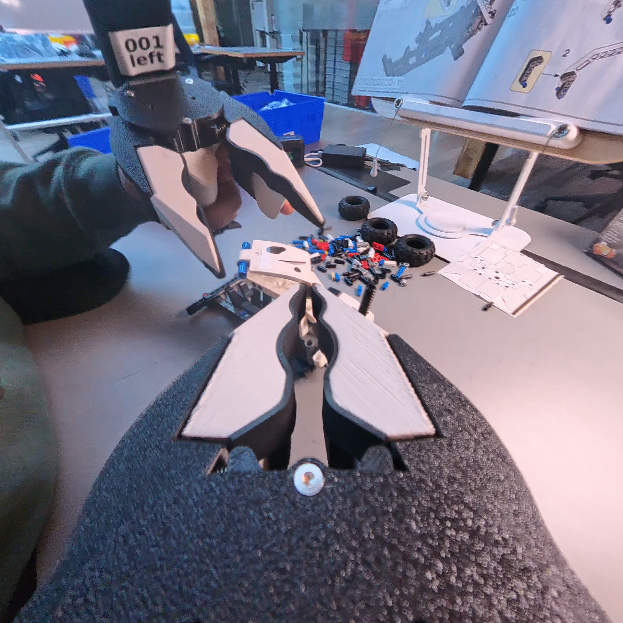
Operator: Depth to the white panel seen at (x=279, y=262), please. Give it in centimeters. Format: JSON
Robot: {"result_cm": 13.7}
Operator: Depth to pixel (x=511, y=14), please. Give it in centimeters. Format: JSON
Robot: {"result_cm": 26.4}
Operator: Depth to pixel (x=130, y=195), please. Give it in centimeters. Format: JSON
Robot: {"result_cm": 24.9}
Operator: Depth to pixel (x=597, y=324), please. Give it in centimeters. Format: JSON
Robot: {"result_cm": 29.7}
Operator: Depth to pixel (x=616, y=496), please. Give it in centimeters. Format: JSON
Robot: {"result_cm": 18.8}
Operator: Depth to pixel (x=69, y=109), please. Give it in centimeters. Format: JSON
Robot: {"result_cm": 220.4}
